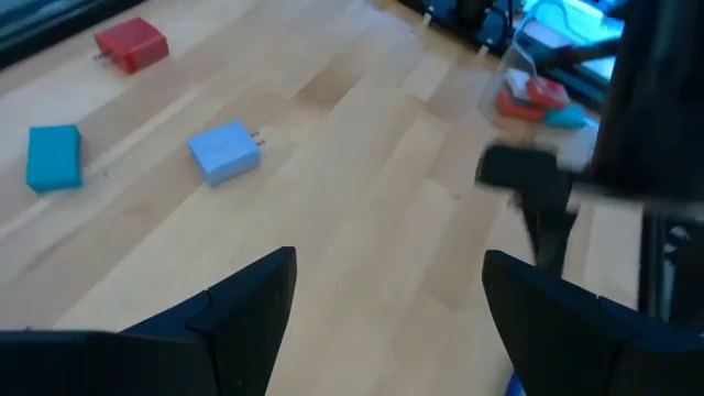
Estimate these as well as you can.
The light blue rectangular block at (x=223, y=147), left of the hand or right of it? Left.
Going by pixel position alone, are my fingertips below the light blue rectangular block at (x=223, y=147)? Yes.
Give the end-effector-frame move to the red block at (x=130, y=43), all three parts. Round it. 26 centimeters left, then 9 centimeters up, then 33 centimeters forward.
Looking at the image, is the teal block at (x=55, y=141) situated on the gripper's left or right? Left.
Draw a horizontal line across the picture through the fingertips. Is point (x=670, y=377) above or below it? Below.
